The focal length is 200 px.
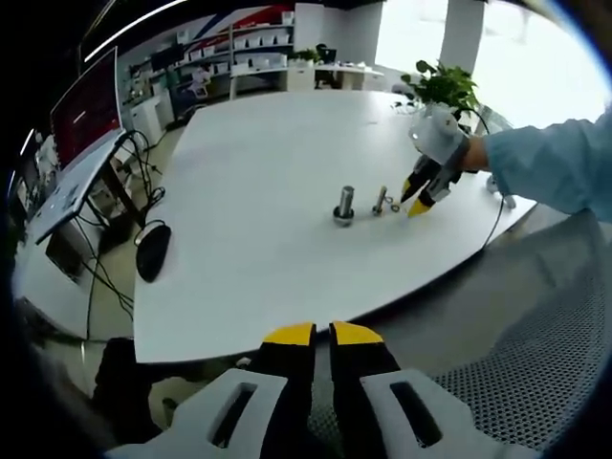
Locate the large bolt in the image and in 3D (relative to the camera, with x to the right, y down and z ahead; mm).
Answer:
(344, 205), at (41, -43, 317)

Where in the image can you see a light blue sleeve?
(550, 163)

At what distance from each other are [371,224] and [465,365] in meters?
0.29

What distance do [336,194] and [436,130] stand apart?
0.745 ft

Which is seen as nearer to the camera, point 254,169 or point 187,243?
point 187,243

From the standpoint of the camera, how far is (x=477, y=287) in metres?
0.27

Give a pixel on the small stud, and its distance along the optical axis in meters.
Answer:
(381, 200), 0.348 meters

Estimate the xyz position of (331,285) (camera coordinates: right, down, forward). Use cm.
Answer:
(1.7, 7.4, 27.6)

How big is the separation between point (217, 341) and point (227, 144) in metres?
0.54

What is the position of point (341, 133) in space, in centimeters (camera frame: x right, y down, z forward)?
(7.2, -31.1, 58.1)

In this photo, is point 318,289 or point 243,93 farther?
point 243,93

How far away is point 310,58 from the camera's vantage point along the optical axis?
243.1 centimetres

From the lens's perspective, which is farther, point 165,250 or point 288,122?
point 288,122

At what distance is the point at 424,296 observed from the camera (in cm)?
26.9

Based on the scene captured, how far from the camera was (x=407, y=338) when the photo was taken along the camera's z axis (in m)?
0.23

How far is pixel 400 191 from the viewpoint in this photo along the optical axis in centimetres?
41.2

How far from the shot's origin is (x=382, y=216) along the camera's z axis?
36.1 cm

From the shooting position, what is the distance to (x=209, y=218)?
0.34m

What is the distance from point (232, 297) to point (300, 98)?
0.97 m

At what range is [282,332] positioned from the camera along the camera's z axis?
3.61 inches
